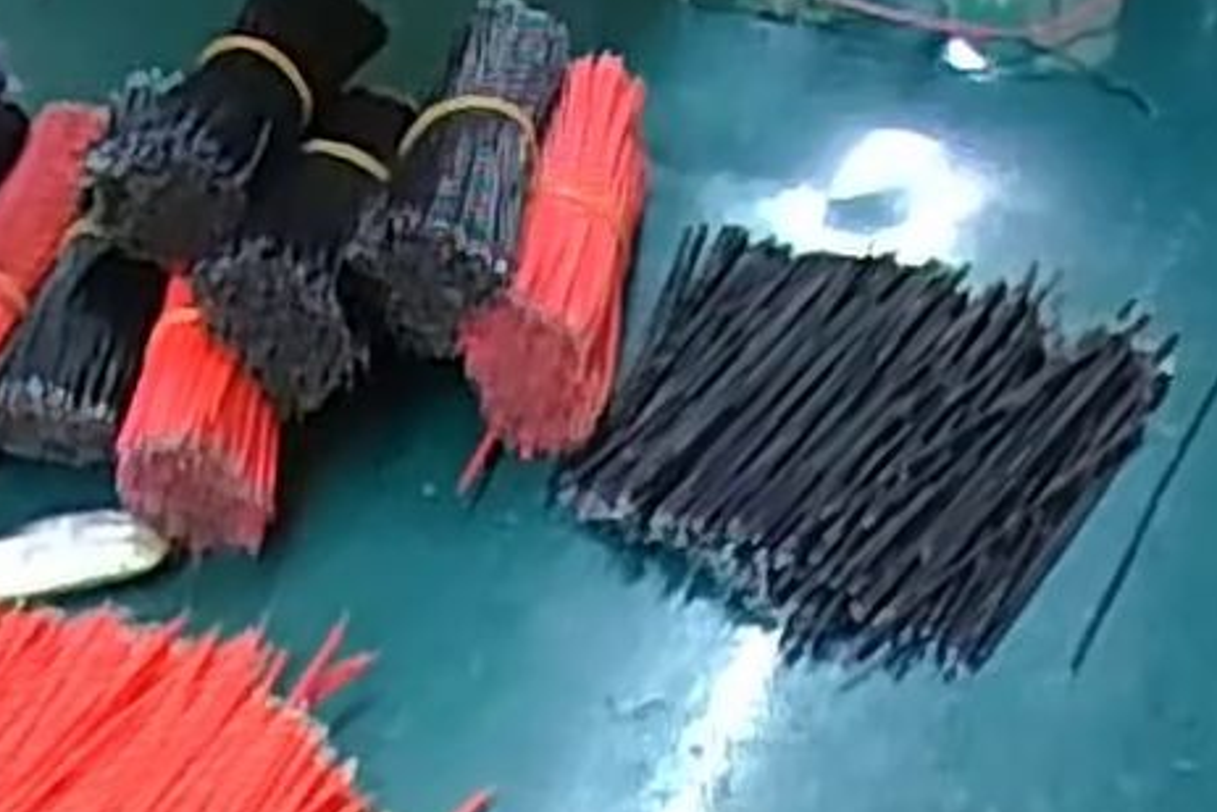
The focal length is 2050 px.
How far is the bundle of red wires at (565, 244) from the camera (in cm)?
45.9
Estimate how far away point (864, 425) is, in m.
0.421
